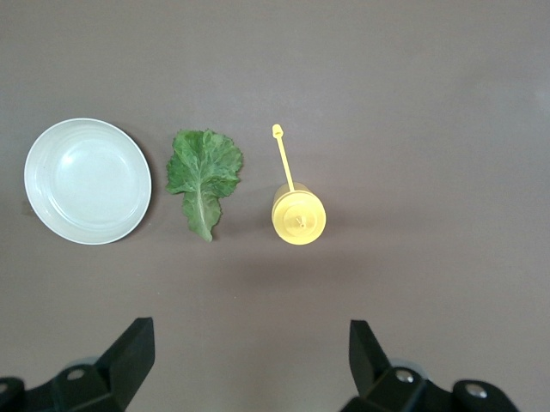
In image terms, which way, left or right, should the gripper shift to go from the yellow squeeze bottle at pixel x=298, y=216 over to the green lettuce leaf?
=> left
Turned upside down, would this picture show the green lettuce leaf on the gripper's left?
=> no
